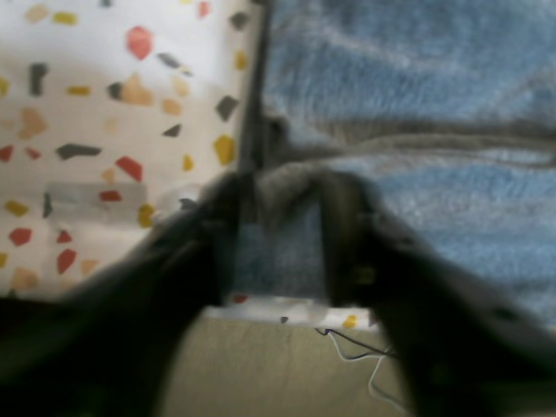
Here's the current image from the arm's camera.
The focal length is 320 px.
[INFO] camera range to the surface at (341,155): 15 centimeters.
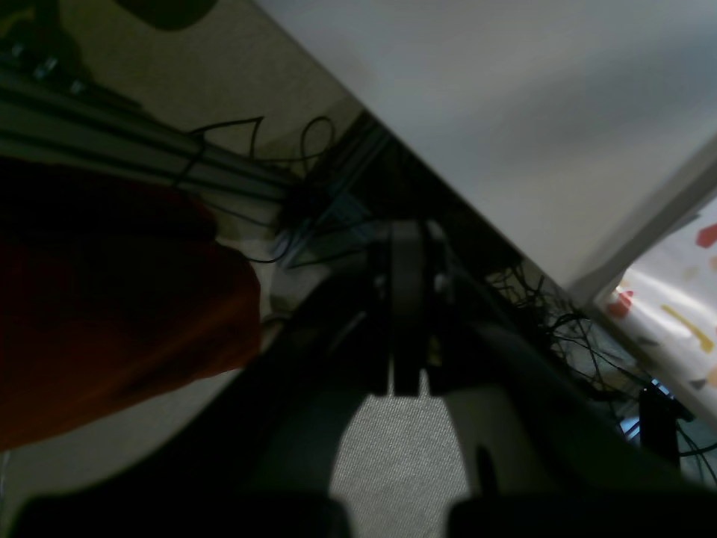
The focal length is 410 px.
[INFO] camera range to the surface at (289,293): 103 centimeters.
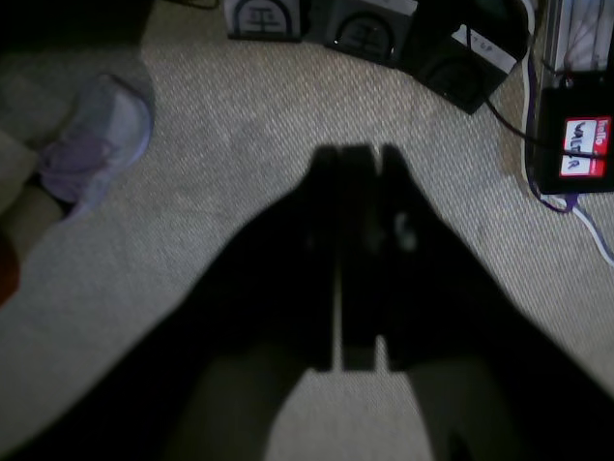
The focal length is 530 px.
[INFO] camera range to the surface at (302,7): 61 centimeters.
